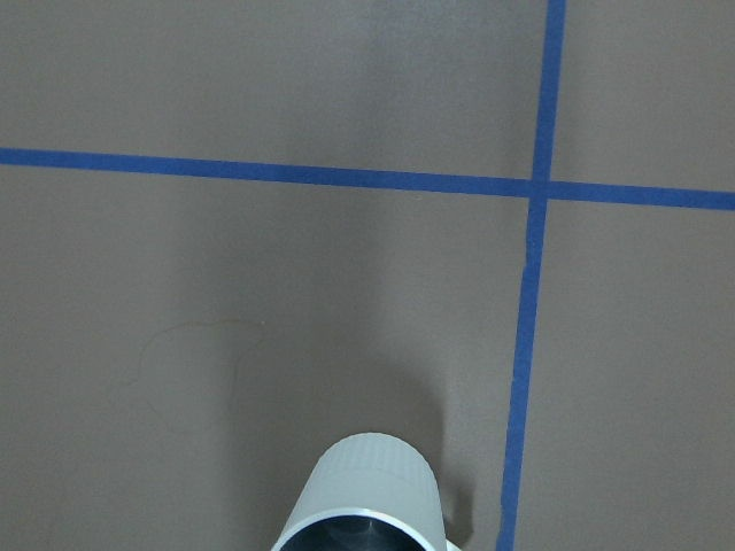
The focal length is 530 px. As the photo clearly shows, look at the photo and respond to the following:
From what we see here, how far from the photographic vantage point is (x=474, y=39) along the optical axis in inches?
11.65

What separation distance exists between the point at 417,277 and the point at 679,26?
19.6 centimetres

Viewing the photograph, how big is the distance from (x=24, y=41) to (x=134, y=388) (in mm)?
220

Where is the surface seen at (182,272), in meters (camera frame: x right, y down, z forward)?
(-0.112, -0.001, 0.319)

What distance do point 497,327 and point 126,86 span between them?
260 mm

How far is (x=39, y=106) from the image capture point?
12.58 inches

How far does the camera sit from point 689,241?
0.963 ft

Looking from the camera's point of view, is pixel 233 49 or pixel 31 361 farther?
pixel 31 361

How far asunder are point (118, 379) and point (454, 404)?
0.20 meters

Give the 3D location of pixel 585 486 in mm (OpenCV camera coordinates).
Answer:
(125, 123, 307)

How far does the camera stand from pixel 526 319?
0.30 metres

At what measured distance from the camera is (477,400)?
12.18 inches

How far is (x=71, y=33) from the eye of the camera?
315mm

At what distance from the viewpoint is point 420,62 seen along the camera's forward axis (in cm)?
29.9

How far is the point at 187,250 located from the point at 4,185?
12.3cm

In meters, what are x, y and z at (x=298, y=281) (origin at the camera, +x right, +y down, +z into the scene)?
(-0.042, 0.005, 0.314)

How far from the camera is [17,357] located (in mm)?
332

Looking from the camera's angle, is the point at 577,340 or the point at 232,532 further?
the point at 232,532

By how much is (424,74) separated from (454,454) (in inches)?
8.67

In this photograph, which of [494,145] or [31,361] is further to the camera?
[31,361]

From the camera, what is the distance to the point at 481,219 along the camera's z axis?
0.30m
